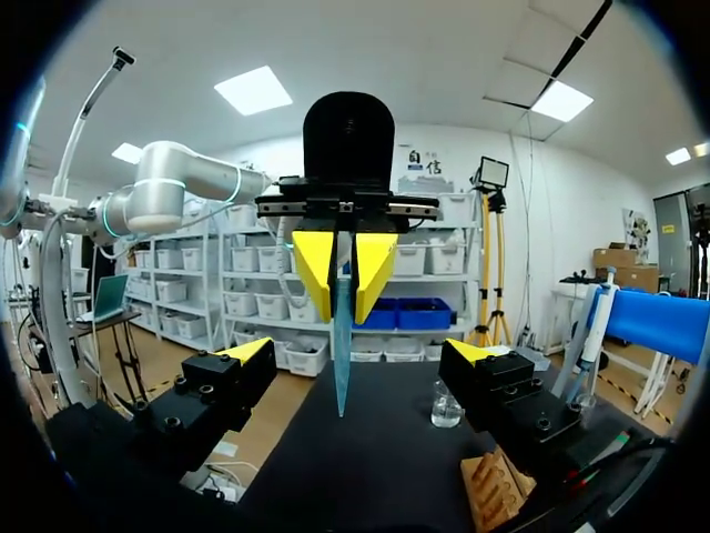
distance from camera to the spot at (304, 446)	29.9 centimetres.
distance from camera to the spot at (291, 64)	136.8 centimetres.
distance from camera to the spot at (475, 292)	211.3 centimetres.
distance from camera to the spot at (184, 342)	206.5 centimetres.
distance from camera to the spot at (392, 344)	200.8 centimetres.
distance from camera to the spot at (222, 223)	207.2 centimetres.
